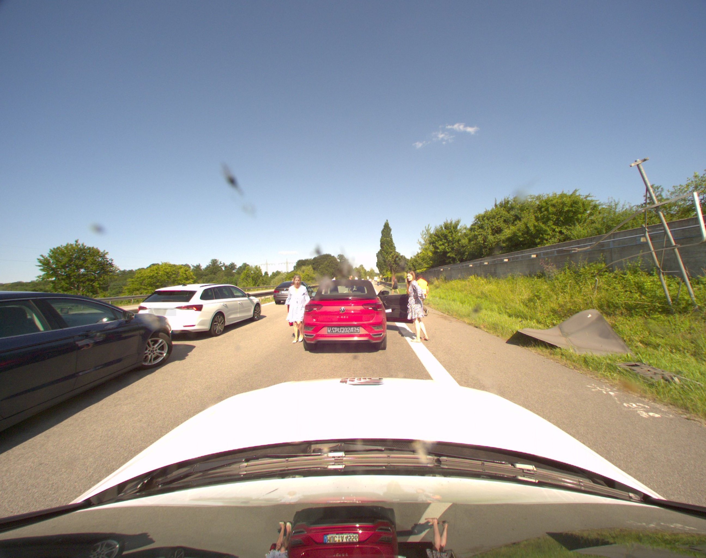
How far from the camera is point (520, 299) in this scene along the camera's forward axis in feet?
36.3

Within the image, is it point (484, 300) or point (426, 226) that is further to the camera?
point (426, 226)

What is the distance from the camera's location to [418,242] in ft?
138

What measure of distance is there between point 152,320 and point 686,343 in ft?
32.8

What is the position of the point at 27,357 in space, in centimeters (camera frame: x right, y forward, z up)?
(-332, 266, -80)

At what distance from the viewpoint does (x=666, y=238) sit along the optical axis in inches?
281

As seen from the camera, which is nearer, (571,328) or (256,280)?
(571,328)

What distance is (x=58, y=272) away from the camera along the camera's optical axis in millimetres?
27140

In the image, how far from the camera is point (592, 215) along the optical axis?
45.2 feet

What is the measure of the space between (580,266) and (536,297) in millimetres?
1844

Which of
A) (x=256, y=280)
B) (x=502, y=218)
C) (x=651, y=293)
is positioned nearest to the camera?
(x=651, y=293)

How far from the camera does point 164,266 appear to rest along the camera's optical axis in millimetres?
39062

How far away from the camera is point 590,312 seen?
7.06 m

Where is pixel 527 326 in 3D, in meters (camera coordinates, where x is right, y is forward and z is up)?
(5.24, 8.19, -1.50)

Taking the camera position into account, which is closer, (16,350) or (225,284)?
(16,350)

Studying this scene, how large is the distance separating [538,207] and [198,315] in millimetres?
17172

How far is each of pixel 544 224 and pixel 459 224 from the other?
45.0 feet

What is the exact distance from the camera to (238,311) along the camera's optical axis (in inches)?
336

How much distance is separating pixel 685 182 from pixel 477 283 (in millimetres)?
9956

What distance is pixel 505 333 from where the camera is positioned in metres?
6.87

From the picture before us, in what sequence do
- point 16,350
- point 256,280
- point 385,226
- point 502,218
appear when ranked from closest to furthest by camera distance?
point 16,350 < point 502,218 < point 385,226 < point 256,280

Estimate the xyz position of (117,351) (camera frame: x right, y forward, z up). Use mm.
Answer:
(-3487, 3827, -1059)

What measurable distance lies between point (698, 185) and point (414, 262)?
140 ft
